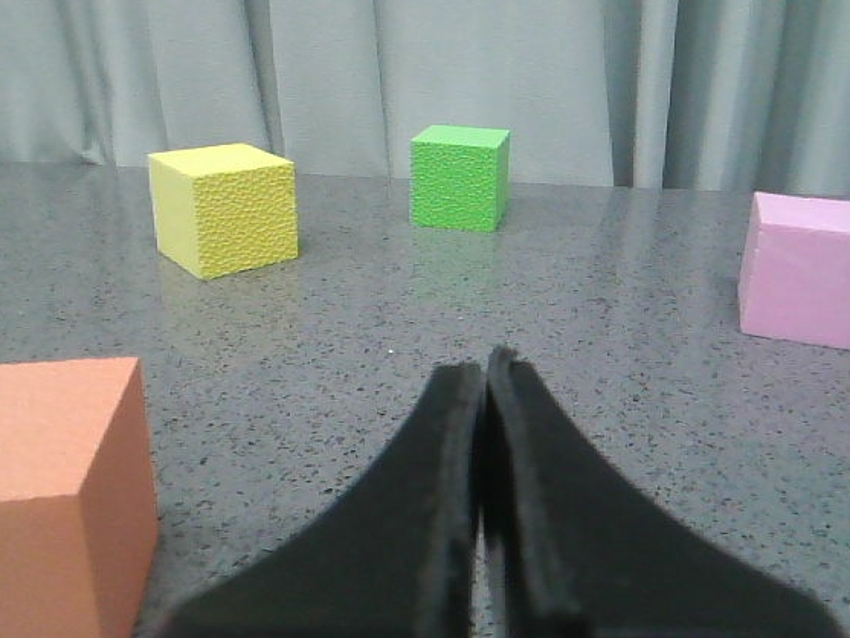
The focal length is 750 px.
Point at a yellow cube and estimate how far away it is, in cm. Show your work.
Location: (225, 206)
Edge pixels: (155, 219), (297, 202)
Size in pixels = sqrt((297 - 155)^2 + (219 - 202)^2) = 143 px
Physical size: about 8.4 cm
Depth = focal length * physical size / size in pixels = 750 * 8.4 / 143 = 44.1 cm
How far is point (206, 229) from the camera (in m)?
0.408
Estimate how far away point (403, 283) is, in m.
0.422
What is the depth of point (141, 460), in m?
0.209
